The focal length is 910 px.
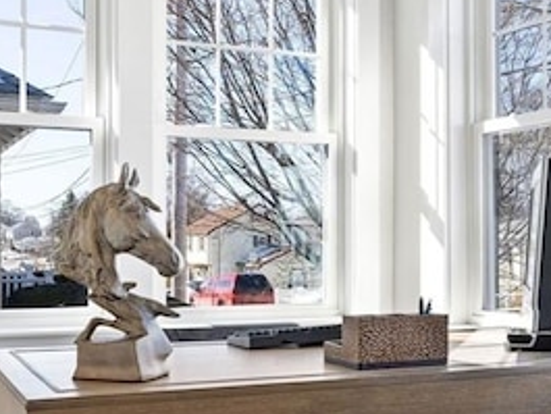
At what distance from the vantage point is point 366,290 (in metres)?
3.38

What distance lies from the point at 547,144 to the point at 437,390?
4.29 feet

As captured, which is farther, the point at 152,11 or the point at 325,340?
the point at 152,11

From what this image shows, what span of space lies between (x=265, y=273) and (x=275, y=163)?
1.34 ft

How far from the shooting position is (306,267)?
3.40 m

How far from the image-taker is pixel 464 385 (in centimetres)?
182

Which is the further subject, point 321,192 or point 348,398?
point 321,192

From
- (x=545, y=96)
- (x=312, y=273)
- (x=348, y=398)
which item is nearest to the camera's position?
(x=348, y=398)

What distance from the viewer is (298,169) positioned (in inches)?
134

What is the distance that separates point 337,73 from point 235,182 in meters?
0.58

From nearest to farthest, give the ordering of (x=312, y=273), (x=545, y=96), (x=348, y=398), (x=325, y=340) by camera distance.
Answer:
(x=348, y=398) < (x=325, y=340) < (x=545, y=96) < (x=312, y=273)

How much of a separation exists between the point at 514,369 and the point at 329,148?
1686 mm

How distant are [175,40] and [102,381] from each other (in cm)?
185

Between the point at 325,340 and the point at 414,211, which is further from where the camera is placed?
the point at 414,211

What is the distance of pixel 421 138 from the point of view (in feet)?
10.7

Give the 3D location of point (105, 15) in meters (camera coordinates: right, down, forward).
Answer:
(-0.57, -0.64, 3.13)

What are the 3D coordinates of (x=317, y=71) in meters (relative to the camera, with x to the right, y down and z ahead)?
(0.16, -0.51, 3.47)

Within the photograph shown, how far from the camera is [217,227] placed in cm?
327

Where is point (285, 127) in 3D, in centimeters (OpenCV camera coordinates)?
(4, -29, 339)

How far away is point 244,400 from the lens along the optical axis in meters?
1.63

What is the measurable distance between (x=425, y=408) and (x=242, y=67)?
1.85 m

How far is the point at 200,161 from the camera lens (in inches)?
128

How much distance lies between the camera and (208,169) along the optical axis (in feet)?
10.7
